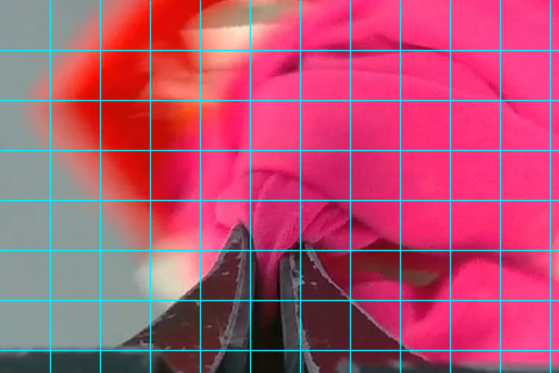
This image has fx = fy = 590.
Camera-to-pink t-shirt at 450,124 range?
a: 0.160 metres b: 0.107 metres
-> a
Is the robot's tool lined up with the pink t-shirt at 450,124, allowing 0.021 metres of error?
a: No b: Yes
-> a
